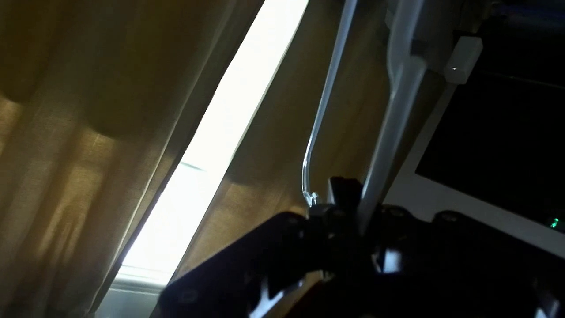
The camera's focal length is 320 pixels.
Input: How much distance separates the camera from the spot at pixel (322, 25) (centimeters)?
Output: 127.0 cm
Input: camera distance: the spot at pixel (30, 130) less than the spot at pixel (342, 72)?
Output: Yep
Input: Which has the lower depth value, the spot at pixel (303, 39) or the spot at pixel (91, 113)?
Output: The spot at pixel (91, 113)
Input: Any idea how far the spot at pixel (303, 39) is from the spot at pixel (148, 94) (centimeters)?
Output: 60.6 cm
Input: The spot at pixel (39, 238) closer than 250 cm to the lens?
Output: Yep
